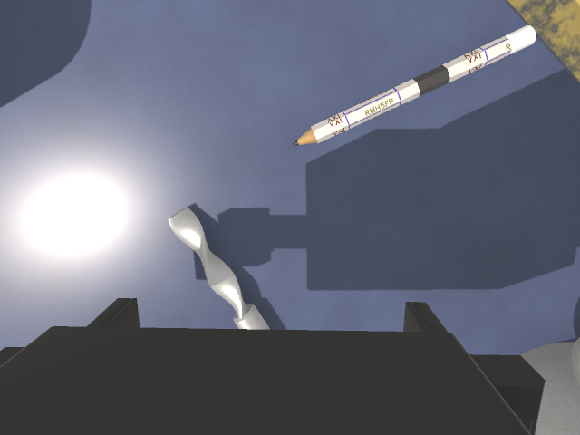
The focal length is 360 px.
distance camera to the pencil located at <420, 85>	141 millimetres
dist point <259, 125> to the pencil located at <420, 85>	66 millimetres
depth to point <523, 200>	160 millimetres
